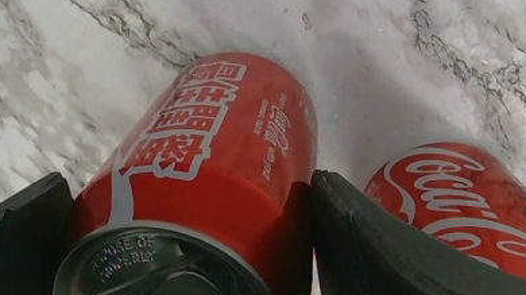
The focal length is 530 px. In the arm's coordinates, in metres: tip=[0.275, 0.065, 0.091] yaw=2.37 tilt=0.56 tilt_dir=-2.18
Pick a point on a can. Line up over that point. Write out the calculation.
Can: pixel (185, 279)
Where the gripper would land: (189, 184)
Error right in the image: about 0.005 m
Error up in the image: about -0.001 m
Image right, in the arm's axes = (cos(yaw), sin(yaw)) = (cos(2.37), sin(2.37)) = (-0.717, 0.697)
Image up, in the arm's axes = (-sin(yaw), cos(yaw)) = (-0.697, -0.717)
Move = error right * image right + error up * image up = 0.005 * (-0.717, 0.697) + (-0.001) * (-0.697, -0.717) = (-0.003, 0.004) m
New position = tip + move = (0.275, 0.065) + (-0.003, 0.004) = (0.272, 0.069) m
Length of the move = sqrt((-0.003)^2 + 0.004^2) = 0.005 m
Lined up before moving (within 0.02 m)? 0.005 < 0.02, so yes
